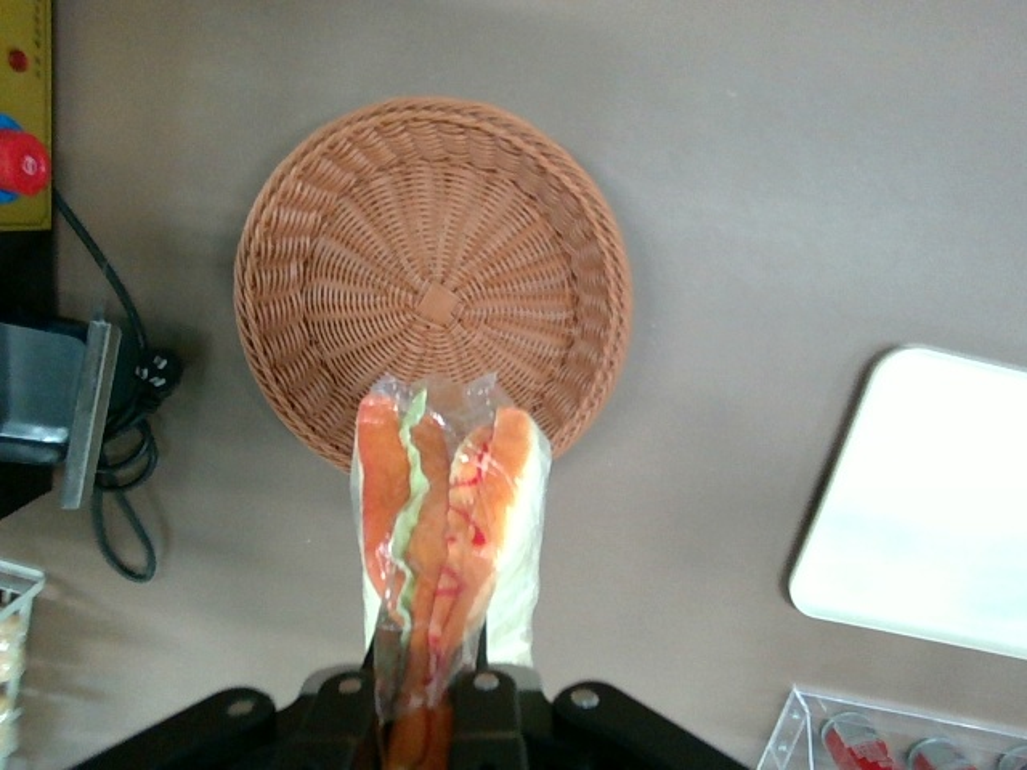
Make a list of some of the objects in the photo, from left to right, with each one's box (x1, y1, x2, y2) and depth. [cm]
1. round wicker basket: [234, 98, 631, 470], 47.7 cm
2. clear plastic box: [757, 688, 1027, 770], 62.9 cm
3. white rectangular tray: [790, 348, 1027, 658], 56.1 cm

